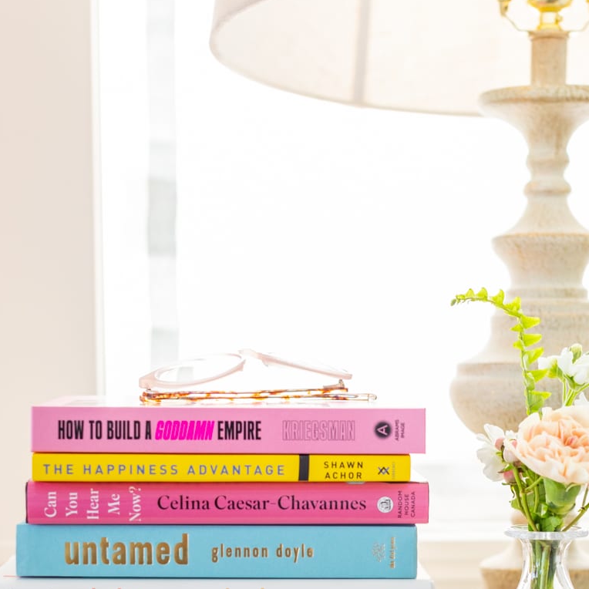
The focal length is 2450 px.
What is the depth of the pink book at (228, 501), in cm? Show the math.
Endpoints: (24, 501), (428, 501)
True size ~ 22.0 cm
Apparent size = 428 - 24 = 404 px
Distance from the camera = focal length * true size / apparent size = 2450 * 22.0 / 404 = 133.4 cm
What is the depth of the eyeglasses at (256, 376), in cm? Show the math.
Endpoints: (139, 394), (373, 394)
True size ~ 13.5 cm
Apparent size = 373 - 139 = 234 px
Distance from the camera = focal length * true size / apparent size = 2450 * 13.5 / 234 = 141.3 cm
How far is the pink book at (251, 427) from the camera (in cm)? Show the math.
Endpoints: (30, 427), (425, 427)
True size ~ 21.4 cm
Apparent size = 425 - 30 = 395 px
Distance from the camera = focal length * true size / apparent size = 2450 * 21.4 / 395 = 132.7 cm
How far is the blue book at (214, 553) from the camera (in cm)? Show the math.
Endpoints: (14, 551), (416, 551)
True size ~ 21.8 cm
Apparent size = 416 - 14 = 402 px
Distance from the camera = focal length * true size / apparent size = 2450 * 21.8 / 402 = 132.9 cm
